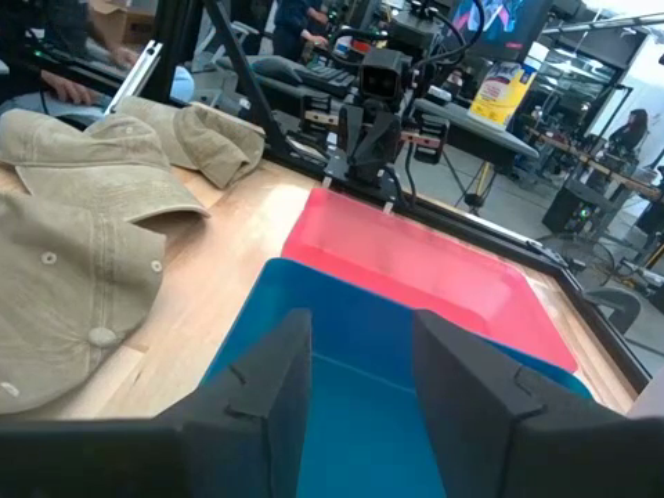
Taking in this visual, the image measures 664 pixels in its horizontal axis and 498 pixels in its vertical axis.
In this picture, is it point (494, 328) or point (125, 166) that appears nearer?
point (125, 166)

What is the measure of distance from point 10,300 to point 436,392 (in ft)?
0.91

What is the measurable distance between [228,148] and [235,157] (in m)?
0.02

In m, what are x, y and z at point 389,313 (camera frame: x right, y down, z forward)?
(0.044, 0.050, 0.347)

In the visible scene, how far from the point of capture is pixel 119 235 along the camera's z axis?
31.3 centimetres

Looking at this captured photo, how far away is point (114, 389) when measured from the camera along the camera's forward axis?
0.27 meters

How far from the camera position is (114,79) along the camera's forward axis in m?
0.74

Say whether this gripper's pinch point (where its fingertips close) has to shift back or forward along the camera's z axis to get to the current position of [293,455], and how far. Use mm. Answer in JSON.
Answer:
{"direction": "back", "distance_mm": 31}

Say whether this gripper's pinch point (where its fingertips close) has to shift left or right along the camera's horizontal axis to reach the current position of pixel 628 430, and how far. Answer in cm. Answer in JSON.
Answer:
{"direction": "right", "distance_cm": 2.0}

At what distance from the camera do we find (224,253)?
0.45 meters

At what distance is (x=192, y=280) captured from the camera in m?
0.39

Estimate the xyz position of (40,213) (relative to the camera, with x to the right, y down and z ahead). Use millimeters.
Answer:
(-193, -23, 291)

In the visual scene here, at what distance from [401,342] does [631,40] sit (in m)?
5.62

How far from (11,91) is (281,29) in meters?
2.65

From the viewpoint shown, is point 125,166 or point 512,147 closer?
point 125,166

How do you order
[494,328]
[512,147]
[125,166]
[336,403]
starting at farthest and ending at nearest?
[512,147], [494,328], [125,166], [336,403]

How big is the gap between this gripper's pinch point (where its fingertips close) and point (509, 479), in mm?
51

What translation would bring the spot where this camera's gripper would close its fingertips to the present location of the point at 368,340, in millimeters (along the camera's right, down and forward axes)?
(21, 55, 250)

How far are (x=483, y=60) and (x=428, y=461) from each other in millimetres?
1082

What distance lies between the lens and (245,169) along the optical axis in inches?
25.32

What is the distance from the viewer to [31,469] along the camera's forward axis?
34 millimetres

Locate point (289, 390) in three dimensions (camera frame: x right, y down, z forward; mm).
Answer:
(-7, 23, 72)

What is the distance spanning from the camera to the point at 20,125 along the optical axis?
1.367 feet

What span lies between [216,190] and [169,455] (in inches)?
21.89

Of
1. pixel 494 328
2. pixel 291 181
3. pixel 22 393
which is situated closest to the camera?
pixel 22 393

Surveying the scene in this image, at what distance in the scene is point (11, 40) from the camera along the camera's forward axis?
0.71m

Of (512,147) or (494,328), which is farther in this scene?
(512,147)
